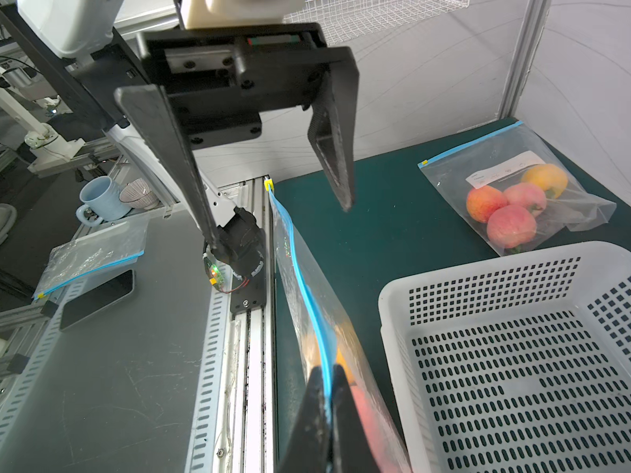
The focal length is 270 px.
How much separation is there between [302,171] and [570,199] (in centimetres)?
60.7

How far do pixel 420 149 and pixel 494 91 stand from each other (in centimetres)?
22.6

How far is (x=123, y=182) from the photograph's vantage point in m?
0.833

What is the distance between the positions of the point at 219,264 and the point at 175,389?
0.217 metres

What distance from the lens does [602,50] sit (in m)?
0.505

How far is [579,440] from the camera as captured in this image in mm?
323

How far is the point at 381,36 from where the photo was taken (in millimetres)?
588

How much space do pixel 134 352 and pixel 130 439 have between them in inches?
5.56

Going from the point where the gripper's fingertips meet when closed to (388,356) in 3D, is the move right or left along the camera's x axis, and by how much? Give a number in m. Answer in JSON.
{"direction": "right", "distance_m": 0.088}

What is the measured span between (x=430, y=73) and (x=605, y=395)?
2.173 ft

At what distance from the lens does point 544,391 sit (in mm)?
359

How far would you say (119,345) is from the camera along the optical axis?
54.4cm

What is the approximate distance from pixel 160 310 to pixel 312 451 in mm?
617

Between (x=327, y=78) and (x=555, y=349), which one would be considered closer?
(x=327, y=78)

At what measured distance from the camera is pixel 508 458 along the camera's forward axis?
0.330 m

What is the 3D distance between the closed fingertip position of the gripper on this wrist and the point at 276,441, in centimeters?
38.1

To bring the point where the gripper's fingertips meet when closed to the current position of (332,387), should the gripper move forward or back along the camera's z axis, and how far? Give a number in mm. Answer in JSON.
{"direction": "back", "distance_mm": 27}

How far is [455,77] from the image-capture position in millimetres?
661

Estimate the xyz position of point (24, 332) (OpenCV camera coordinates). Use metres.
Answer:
(-0.640, 0.197, 0.611)

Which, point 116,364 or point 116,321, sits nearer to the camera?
point 116,364

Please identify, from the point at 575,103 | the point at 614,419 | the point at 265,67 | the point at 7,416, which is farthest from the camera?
the point at 575,103

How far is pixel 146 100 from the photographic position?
5.29 inches

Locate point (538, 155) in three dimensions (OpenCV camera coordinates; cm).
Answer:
(48.5, -16.4, 55.8)

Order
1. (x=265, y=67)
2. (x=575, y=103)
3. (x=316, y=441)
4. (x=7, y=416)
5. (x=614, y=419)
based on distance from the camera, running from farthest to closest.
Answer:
(x=575, y=103) → (x=7, y=416) → (x=614, y=419) → (x=265, y=67) → (x=316, y=441)

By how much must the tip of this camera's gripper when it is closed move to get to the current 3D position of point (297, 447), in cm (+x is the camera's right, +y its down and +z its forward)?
(-0.8, -0.1, -3.0)

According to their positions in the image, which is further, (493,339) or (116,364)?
(116,364)

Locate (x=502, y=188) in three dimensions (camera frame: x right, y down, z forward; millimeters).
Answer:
(387, -93, 535)
